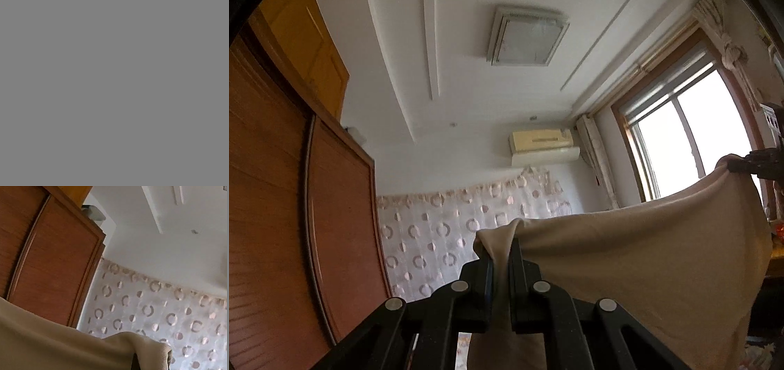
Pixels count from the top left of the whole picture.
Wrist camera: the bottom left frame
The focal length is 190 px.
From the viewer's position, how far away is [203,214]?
1.819 meters

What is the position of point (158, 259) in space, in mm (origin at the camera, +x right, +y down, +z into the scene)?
(572, -251, 2440)

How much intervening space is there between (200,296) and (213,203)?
1.099 m

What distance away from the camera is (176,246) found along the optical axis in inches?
94.76

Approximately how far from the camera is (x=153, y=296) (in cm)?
232.0

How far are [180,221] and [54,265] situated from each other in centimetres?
158.9

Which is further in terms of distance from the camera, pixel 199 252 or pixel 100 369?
pixel 199 252

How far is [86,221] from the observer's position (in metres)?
1.402

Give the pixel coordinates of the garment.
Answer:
[26, 354]

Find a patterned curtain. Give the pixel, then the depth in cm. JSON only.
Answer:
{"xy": [197, 335], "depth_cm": 198.9}

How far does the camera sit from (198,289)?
214.3cm

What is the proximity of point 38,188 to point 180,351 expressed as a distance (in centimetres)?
210.4

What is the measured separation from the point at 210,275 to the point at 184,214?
80.1cm

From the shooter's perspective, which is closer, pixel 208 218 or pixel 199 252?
pixel 208 218

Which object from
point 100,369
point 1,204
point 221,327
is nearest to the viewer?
point 100,369

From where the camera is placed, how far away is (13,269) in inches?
39.28

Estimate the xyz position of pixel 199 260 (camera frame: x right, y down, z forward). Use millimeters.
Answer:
(1054, -244, 2235)

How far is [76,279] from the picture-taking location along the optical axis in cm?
154.4

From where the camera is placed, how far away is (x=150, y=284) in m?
2.372
